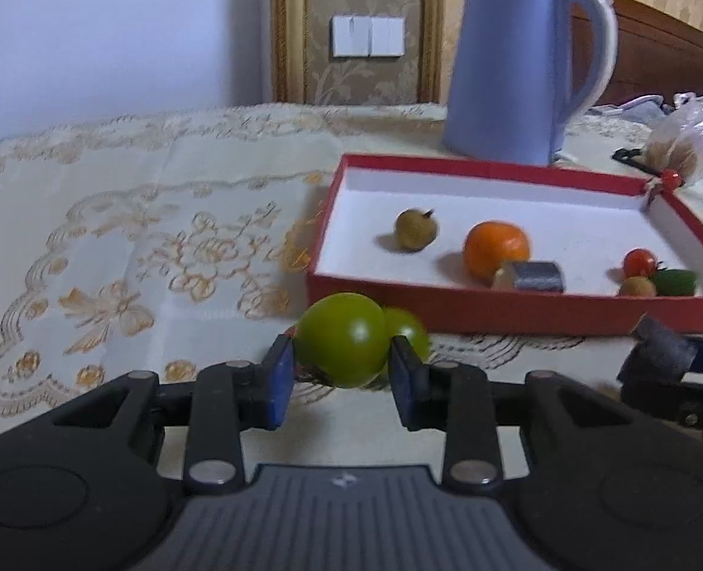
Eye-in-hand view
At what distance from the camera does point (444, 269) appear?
Somewhere near 29.7 cm.
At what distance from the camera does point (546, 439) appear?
Somewhere near 7.3 cm.
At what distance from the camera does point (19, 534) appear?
Somewhere near 4.1 cm.
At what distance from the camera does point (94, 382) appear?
Somewhere near 20.2 cm.
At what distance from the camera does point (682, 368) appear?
Somewhere near 14.8 cm.
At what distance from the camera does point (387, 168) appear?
Somewhere near 38.5 cm.
